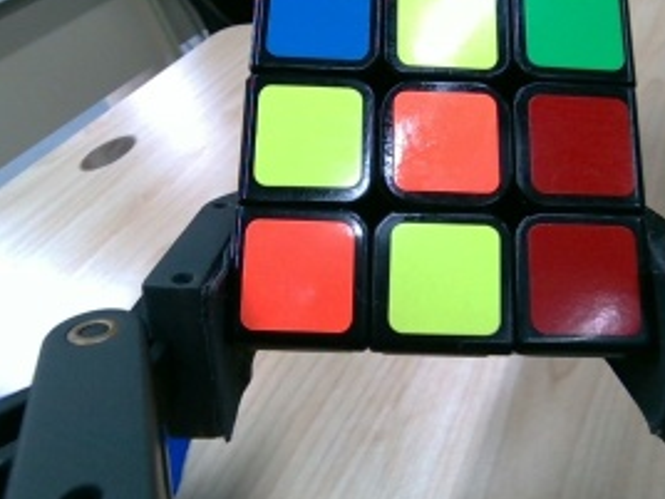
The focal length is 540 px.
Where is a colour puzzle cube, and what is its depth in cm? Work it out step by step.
Pixel: (440, 237)
Endpoints: (242, 152), (641, 171)
Size in the image = √((641 − 242)² + (171 − 152)²) = 399 px
True size ≈ 6.2 cm
Depth = focal length × true size ÷ size in the image = 540 × 6.2 ÷ 399 = 8.4 cm
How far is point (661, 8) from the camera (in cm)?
35.9
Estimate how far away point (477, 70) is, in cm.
8.6
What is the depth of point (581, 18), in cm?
8.8
